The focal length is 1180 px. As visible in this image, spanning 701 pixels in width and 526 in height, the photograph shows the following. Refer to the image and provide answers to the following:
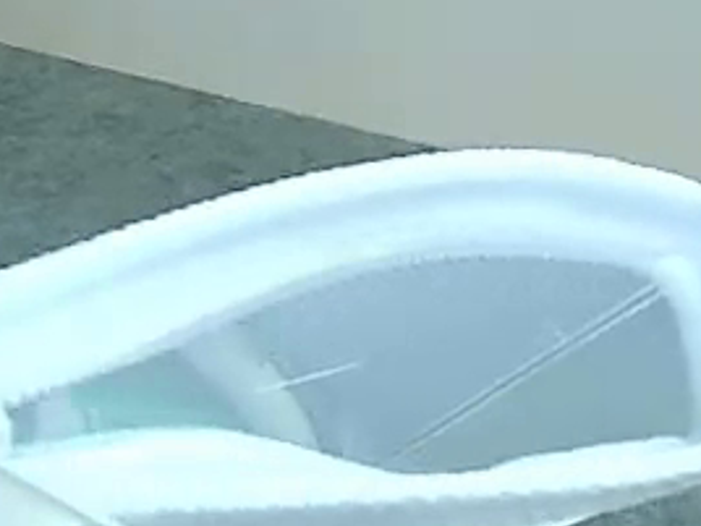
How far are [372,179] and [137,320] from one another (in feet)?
0.097

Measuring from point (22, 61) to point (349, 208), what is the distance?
1.550 feet

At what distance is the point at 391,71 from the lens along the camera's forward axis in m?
0.534

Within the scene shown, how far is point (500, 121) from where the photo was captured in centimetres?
53.1

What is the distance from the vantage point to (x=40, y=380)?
4.65 inches

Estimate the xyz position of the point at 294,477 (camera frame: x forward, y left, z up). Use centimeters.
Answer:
(12.4, 0.6, -2.3)

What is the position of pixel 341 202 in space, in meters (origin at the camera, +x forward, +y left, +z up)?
(0.127, 0.001, 0.006)

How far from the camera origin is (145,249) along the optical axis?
0.120 metres

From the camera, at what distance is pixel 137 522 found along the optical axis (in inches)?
4.63

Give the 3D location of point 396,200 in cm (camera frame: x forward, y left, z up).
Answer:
(12.9, -0.5, 0.7)

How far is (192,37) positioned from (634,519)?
31.0 centimetres

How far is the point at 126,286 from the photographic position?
0.120 metres

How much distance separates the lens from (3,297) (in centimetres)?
11.6

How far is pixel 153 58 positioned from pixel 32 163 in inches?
3.95

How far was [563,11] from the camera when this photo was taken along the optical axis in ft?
1.654

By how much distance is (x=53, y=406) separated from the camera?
0.125 metres
